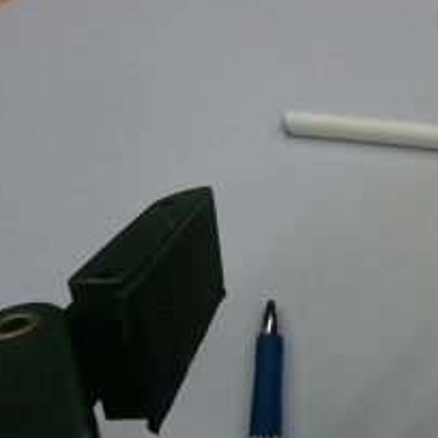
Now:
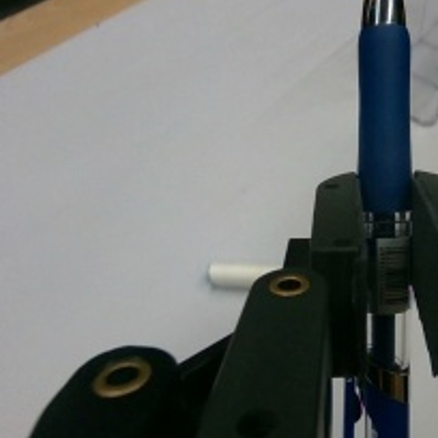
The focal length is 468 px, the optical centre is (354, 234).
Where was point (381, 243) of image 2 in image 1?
moved
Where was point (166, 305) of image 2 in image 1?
[243, 148]
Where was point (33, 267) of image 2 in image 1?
[124, 110]
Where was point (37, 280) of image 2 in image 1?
[127, 120]
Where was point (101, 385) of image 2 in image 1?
on the gripper
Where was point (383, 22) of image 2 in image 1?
moved
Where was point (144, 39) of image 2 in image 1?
out of view
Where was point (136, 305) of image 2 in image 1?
[215, 146]
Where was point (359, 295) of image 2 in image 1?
on the gripper
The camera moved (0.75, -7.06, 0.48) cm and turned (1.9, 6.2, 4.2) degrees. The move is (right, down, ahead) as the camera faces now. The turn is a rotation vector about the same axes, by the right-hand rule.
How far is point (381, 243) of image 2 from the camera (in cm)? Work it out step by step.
Match in image 1: it moved, so can't triangulate
Estimated depth ≈ 9.5 cm
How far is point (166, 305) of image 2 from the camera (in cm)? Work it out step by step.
Match in image 1: (243, 148)
Lens distortion: small
Without the rotation = (243, 148) rotated by (-1.9, -6.2, -4.2) degrees = (183, 172)
Shift in y = 172 − 305 = -133 px
Pixels from centre = 172 − 234 = -62 px
Depth = (focal length × move down − pixels from centre × move ahead) / shift = (468 × (-7.06) − (-62) × 0.48) / (-133) = (-3304.08 − (-29.76)) / (-133) = -3274.32 / (-133) = 24.6 cm
